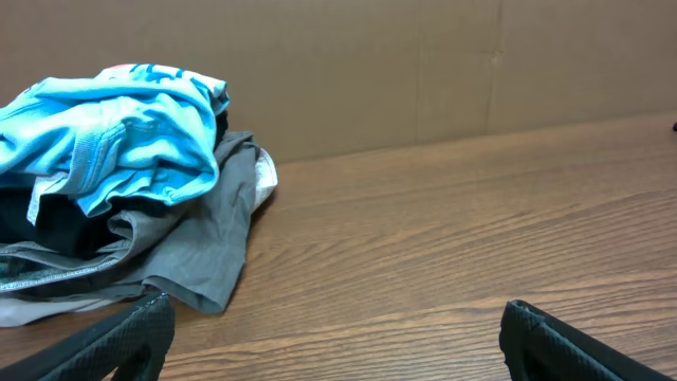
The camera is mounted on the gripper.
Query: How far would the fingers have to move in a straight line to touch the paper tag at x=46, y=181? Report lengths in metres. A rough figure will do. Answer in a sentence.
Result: The paper tag at x=46, y=181 sits 0.29 m from the gripper's fingertips.
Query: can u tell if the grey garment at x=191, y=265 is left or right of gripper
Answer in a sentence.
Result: The lateral correction needed for the grey garment at x=191, y=265 is to the left.
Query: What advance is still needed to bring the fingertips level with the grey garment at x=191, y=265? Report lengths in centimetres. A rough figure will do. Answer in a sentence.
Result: The forward distance from the fingertips along the gripper's axis to the grey garment at x=191, y=265 is 17 cm.
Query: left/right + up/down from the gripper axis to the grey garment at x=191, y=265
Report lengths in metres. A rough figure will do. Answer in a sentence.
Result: It's 0.13 m to the left and 0.12 m down in the gripper's frame.
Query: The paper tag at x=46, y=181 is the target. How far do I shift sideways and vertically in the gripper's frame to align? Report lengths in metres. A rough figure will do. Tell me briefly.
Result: Go 0.23 m to the left and 0.04 m down.
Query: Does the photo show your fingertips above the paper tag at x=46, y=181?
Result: No.
